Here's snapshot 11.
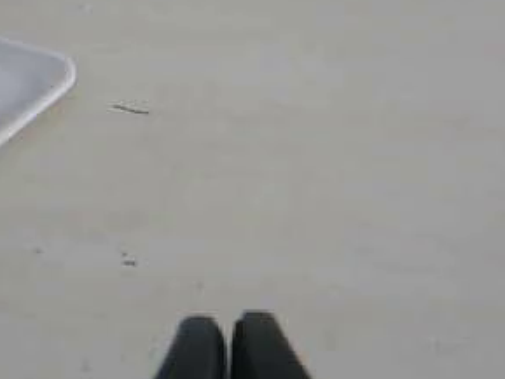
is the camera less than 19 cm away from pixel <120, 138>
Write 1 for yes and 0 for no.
0
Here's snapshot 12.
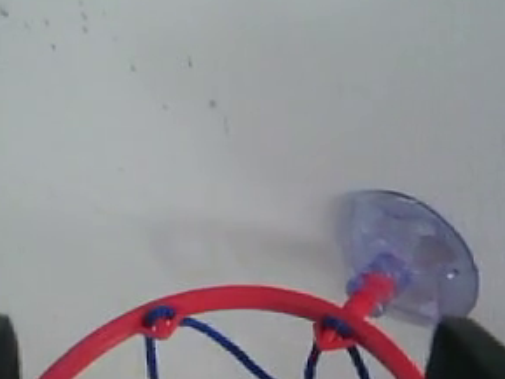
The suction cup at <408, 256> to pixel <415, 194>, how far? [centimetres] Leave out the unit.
1.8
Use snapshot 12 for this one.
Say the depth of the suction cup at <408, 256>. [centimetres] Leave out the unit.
23.0
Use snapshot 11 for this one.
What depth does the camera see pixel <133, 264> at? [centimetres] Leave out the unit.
38.3
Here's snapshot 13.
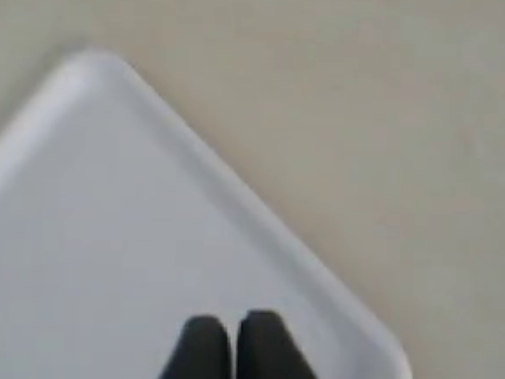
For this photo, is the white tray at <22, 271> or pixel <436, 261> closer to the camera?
pixel <436, 261>
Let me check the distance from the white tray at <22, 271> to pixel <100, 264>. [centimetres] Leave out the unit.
4.9
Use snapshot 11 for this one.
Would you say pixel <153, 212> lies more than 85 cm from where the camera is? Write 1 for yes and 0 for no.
0
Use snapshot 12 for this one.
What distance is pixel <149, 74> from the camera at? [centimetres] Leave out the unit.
26.4
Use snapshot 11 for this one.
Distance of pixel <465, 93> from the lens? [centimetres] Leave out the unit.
49.5
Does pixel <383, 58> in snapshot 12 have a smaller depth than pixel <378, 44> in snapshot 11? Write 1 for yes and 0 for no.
1
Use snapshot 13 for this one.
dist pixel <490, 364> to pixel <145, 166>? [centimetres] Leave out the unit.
18.2
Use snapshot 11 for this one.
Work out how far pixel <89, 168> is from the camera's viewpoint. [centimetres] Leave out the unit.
44.0
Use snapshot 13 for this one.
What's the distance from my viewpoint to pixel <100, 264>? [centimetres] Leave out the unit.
40.3
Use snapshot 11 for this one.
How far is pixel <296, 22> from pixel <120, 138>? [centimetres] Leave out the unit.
17.0
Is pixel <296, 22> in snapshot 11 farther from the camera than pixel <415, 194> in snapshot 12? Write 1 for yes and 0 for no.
1
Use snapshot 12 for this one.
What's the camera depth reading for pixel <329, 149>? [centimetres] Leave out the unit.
23.3
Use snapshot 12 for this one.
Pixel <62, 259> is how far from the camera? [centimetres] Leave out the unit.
35.1
